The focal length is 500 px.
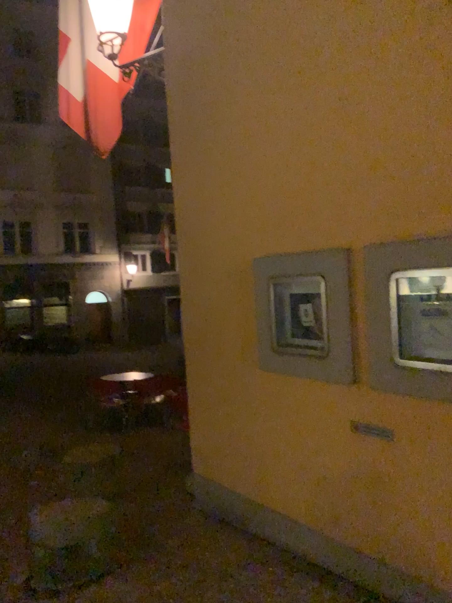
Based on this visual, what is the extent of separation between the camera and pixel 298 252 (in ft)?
9.36

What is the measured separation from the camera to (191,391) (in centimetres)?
386

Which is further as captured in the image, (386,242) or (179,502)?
(179,502)

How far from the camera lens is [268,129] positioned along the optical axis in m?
3.01

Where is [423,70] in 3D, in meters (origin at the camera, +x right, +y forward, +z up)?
(0.87, 2.19, 0.98)

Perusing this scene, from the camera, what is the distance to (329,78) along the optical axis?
8.55 feet

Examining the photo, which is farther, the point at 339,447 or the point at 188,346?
the point at 188,346

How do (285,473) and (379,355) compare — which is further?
(285,473)

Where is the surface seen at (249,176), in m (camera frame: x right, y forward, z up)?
(0.16, 3.17, 0.75)

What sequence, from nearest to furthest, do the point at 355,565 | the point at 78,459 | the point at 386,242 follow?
the point at 386,242, the point at 355,565, the point at 78,459

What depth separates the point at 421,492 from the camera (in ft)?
7.66

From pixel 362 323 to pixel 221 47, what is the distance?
2.07 meters

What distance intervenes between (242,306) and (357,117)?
1.37 m

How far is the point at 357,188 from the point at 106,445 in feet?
11.0

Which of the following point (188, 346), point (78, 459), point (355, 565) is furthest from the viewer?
point (78, 459)

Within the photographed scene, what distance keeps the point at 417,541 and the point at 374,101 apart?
2.10 metres

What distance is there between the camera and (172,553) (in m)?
3.15

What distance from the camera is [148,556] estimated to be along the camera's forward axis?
3143mm

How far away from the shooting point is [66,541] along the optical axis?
295 cm

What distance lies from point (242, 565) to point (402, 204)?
2206 millimetres

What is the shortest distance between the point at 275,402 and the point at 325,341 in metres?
0.64

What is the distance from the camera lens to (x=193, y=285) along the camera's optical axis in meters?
3.72

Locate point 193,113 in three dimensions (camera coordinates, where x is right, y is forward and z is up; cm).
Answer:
(-23, 358, 130)
